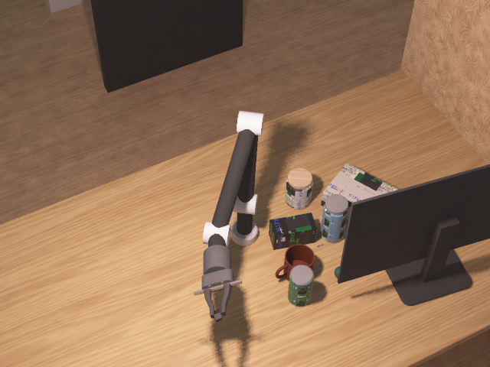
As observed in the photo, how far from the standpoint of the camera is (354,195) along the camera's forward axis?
102.79 inches

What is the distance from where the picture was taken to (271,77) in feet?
12.985

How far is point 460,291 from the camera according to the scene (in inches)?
97.75

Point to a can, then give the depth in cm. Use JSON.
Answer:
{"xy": [300, 285], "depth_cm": 235.3}

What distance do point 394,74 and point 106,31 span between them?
1.271 metres

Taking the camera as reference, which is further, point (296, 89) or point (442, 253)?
point (296, 89)

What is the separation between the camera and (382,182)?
8.673 ft

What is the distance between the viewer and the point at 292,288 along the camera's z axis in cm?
238.7

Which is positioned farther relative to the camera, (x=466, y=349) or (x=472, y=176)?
(x=466, y=349)

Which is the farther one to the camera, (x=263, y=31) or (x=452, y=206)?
(x=263, y=31)

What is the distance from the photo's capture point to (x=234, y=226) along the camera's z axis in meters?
2.571

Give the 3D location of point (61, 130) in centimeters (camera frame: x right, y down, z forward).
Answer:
(-79.1, -22.9, 374.1)

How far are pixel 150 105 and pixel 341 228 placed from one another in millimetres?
1563

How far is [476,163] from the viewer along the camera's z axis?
9.124 ft

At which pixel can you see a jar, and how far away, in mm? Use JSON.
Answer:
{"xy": [334, 218], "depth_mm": 2481}

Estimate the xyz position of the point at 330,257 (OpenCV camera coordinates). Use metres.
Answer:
(0.251, 0.217, 2.550)

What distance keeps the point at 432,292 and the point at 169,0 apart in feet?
5.970

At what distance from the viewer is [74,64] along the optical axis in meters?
3.993

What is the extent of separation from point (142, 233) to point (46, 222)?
0.971ft
